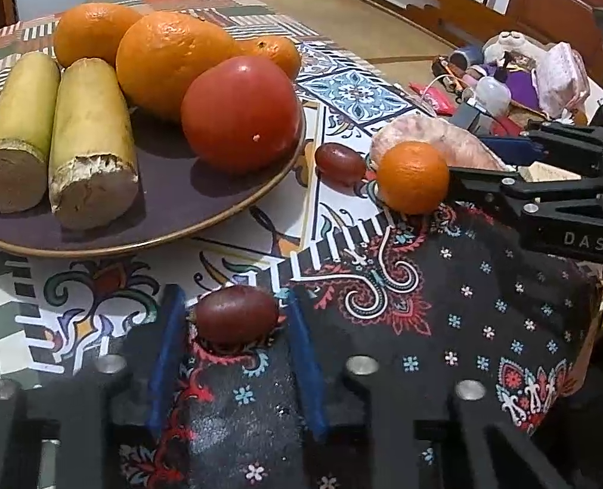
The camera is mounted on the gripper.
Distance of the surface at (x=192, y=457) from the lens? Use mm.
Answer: about 94 millimeters
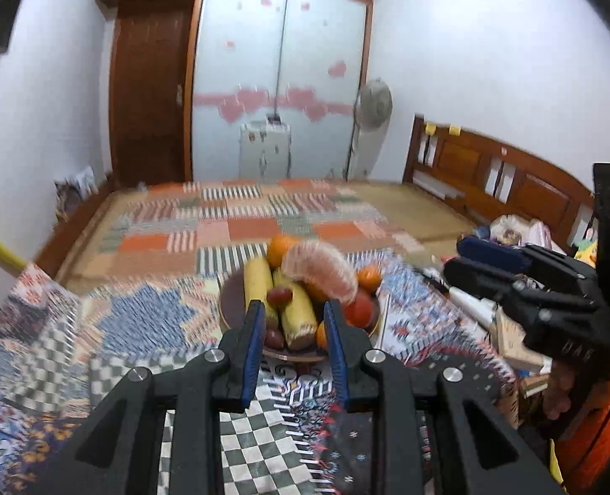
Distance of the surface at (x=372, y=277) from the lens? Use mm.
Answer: about 315 millimeters
